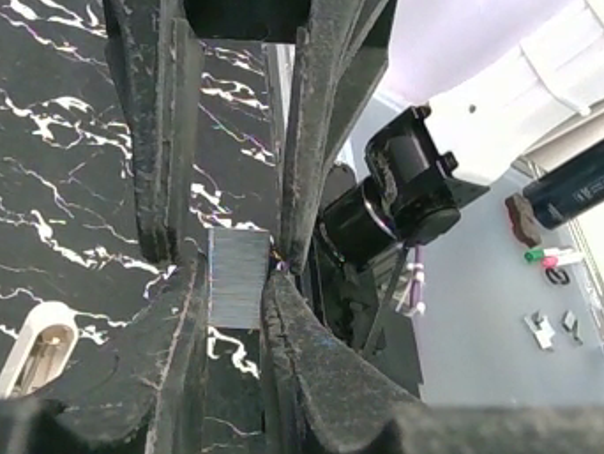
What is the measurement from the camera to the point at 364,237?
58.1 centimetres

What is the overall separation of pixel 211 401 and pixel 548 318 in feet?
1.69

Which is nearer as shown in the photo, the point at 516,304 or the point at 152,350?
the point at 152,350

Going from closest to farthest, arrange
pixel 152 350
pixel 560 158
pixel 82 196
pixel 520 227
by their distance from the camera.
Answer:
pixel 152 350, pixel 82 196, pixel 520 227, pixel 560 158

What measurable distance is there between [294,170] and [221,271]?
0.090 ft

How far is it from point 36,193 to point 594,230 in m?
0.88

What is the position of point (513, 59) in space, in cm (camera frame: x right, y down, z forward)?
(14.4, -11.5, 48.3)

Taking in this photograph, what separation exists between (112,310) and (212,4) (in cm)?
28.5

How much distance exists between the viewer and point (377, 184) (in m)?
0.56

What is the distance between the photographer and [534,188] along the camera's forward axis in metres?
0.95

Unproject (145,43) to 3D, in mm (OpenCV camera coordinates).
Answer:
(-30, -35, 129)

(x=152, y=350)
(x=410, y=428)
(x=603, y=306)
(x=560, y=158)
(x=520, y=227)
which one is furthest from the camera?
(x=560, y=158)

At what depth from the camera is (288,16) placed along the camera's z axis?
185mm

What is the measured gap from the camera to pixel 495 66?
49.3cm

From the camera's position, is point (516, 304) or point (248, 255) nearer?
point (248, 255)

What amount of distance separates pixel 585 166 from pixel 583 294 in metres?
0.17

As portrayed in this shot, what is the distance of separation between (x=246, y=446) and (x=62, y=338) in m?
0.17

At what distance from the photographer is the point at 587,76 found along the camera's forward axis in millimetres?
456

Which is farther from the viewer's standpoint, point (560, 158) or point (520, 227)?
point (560, 158)

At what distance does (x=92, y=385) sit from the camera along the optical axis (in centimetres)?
8.1

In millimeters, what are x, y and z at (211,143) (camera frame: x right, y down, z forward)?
(-77, -70, 576)

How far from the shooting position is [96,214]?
45.3 cm

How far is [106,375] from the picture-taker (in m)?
0.09
